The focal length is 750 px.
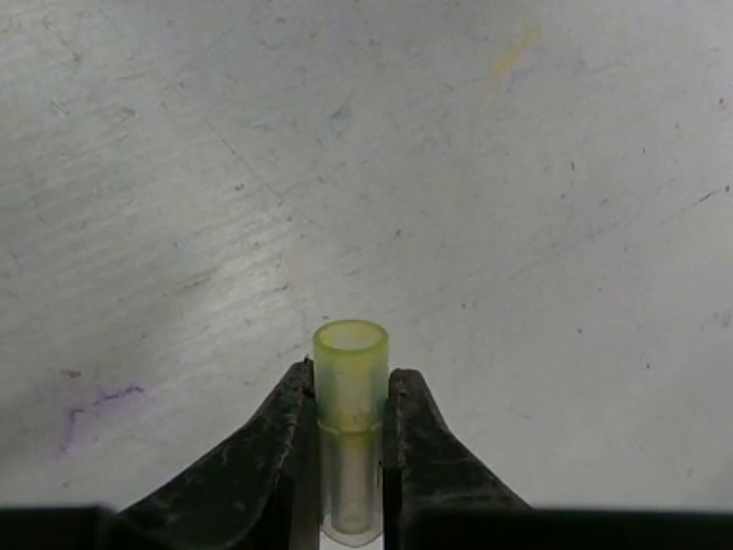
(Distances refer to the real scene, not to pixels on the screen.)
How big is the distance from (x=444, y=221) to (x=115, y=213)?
0.097 meters

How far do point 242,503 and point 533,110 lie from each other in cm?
18.9

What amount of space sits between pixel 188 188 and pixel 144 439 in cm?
6.6

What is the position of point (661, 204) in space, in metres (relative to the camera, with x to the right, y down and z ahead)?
(0.110, -0.026, 0.277)

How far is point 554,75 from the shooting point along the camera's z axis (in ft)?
0.791

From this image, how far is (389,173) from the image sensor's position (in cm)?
21.8

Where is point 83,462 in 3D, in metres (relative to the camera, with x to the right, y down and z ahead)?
(-0.071, 0.047, 0.188)

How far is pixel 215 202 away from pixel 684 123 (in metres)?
0.180

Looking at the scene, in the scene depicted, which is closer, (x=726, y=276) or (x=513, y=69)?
(x=513, y=69)

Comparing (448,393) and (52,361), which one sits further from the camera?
(448,393)

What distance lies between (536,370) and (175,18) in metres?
0.162

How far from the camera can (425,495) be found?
0.083 metres

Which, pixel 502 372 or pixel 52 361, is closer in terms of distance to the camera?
pixel 52 361

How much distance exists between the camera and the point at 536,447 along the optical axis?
0.875 ft

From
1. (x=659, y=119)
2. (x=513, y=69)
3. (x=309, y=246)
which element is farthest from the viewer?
(x=659, y=119)

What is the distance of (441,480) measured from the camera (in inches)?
3.43

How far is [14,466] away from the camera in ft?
0.591

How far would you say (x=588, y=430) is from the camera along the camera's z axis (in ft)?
0.915

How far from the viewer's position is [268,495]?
8.3 centimetres

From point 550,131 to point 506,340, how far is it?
70 millimetres

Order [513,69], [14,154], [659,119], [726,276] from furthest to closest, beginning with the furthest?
[726,276]
[659,119]
[513,69]
[14,154]

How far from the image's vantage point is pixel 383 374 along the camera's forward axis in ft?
0.408

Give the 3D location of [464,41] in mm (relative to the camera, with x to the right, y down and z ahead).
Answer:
(29, -68, 222)
